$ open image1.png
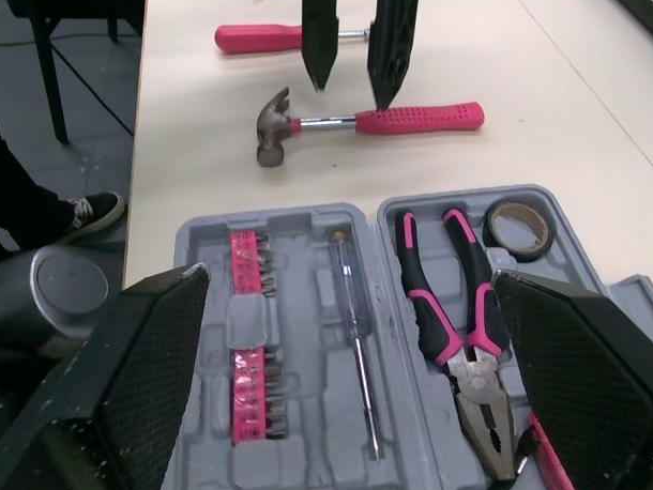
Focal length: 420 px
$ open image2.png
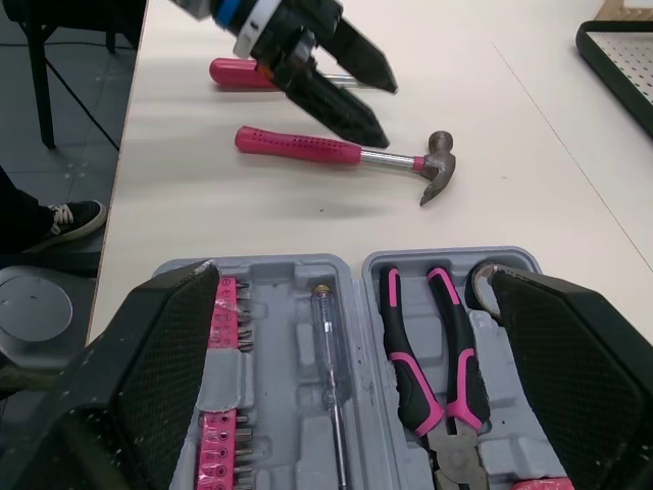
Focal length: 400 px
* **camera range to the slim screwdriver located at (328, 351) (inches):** 8.7
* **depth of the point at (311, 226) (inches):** 11.2
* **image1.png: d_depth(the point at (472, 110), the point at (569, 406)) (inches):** 10.0
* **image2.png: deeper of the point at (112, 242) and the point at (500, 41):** point at (500, 41)
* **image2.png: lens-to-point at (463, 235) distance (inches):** 11.5
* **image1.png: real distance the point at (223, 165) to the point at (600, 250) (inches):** 10.4
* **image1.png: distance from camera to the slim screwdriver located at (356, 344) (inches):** 8.7
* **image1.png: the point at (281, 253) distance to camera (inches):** 10.3
